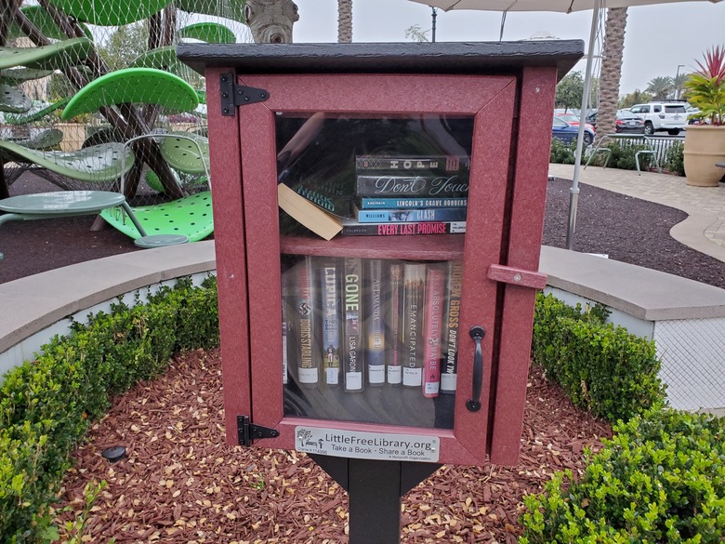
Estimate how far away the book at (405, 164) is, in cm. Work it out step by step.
Opposite edges: (355, 162), (469, 164)
Real size ≈ 25.6 cm
Apparent size = √((469 − 355)² + (164 − 162)²) = 114 px
Focal length ≈ 540 px
Depth = focal length × real size / apparent size = 540 × 25.6 / 114 = 121.3 cm
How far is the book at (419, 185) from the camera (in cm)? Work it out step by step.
Opposite edges: (356, 185), (468, 187)
Real size ≈ 25.2 cm
Apparent size = √((468 − 356)² + (187 − 185)²) = 112 px
Depth = focal length × real size / apparent size = 540 × 25.2 / 112 = 121.5 cm
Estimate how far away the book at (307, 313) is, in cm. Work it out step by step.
Opposite edges: (305, 258), (309, 384)
Real size ≈ 30.6 cm
Apparent size = √((309 − 305)² + (384 − 258)²) = 126 px
Depth = focal length × real size / apparent size = 540 × 30.6 / 126 = 131.1 cm
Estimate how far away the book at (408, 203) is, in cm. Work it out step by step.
Opposite edges: (360, 203), (466, 203)
Real size ≈ 24.3 cm
Apparent size = 466 − 360 = 106 px
Depth = focal length × real size / apparent size = 540 × 24.3 / 106 = 123.8 cm
